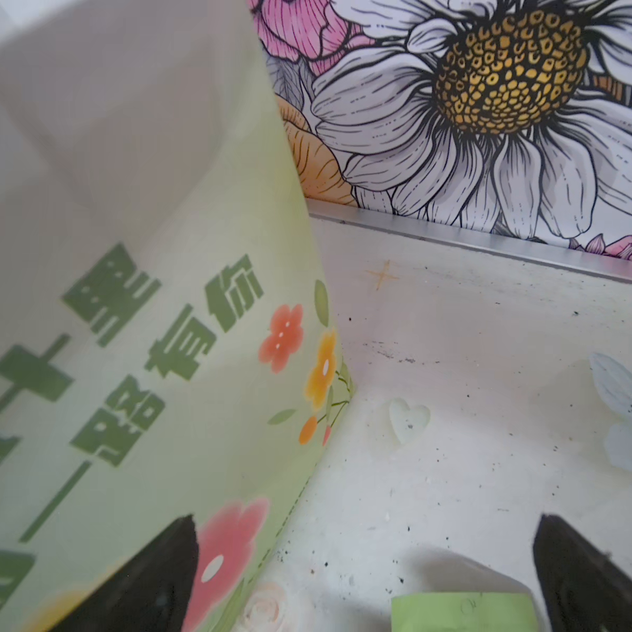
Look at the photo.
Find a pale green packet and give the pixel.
(465, 612)
